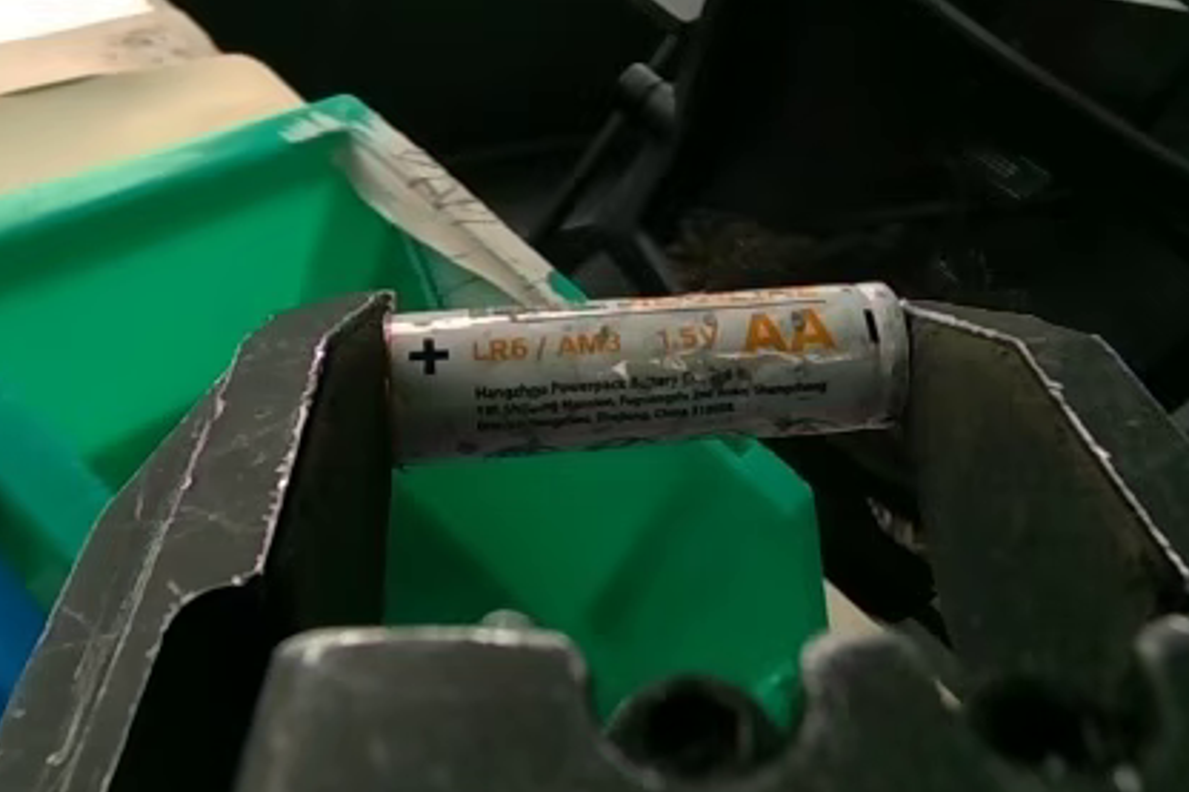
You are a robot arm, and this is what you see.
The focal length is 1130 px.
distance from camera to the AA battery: 10 centimeters
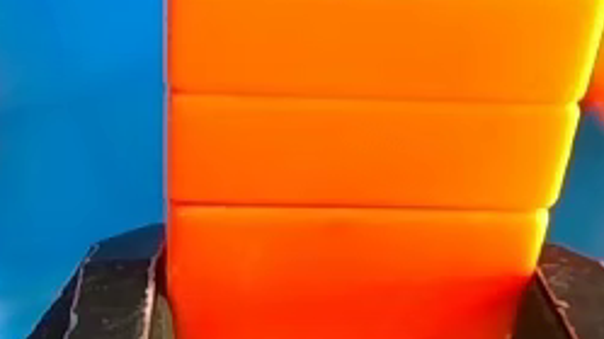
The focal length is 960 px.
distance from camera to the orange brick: 8 centimeters
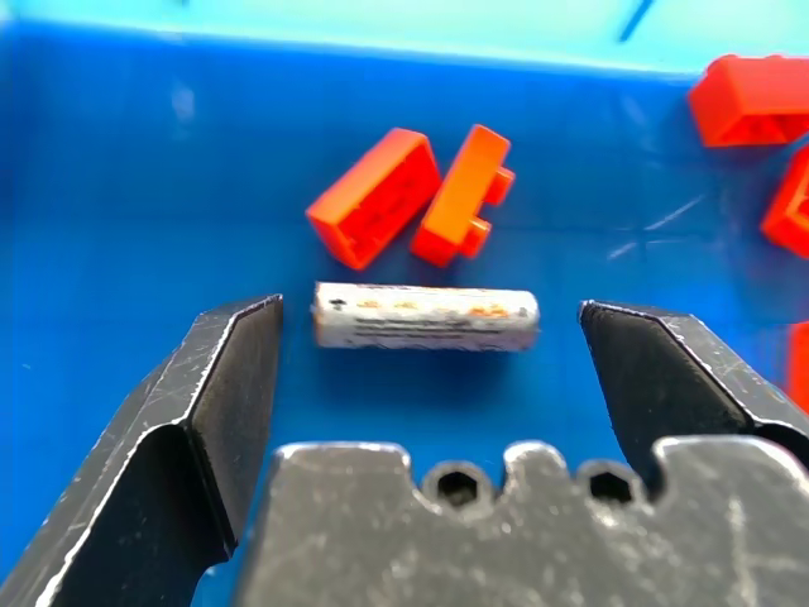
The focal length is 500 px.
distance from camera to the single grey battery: 12 centimeters
